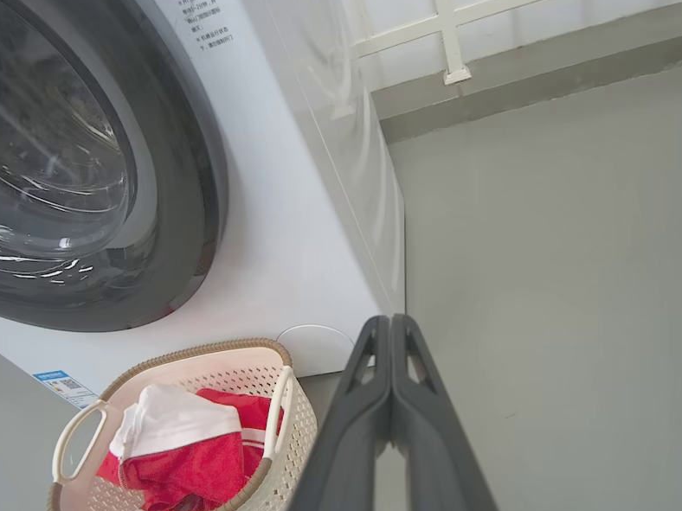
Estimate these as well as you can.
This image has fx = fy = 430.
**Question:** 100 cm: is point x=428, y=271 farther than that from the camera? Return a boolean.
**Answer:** False

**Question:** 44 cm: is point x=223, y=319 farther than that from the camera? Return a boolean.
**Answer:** True

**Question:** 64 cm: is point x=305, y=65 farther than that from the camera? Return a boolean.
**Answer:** False

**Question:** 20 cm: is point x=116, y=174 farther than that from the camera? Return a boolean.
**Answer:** True

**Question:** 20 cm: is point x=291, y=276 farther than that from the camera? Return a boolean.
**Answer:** True

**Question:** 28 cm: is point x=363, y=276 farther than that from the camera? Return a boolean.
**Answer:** True

